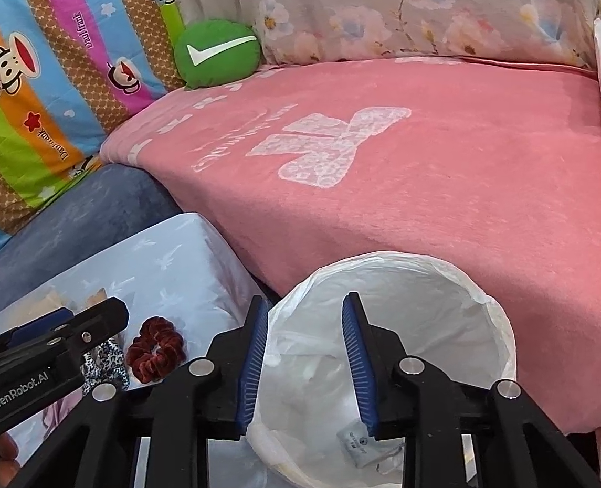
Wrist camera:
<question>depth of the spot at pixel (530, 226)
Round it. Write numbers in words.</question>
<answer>Twenty-eight centimetres.</answer>
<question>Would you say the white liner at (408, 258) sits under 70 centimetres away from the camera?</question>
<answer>Yes.</answer>
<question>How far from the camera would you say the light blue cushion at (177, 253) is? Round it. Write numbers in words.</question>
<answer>Forty-seven centimetres.</answer>
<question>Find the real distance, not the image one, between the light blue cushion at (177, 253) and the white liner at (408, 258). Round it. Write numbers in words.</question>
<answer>Thirty-three centimetres.</answer>
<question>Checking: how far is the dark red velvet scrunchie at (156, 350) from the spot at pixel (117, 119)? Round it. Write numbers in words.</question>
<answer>One hundred three centimetres.</answer>
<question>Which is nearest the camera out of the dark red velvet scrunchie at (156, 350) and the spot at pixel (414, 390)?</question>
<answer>The spot at pixel (414, 390).</answer>
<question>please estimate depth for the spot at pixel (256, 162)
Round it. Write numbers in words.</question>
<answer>Fifty-one centimetres.</answer>
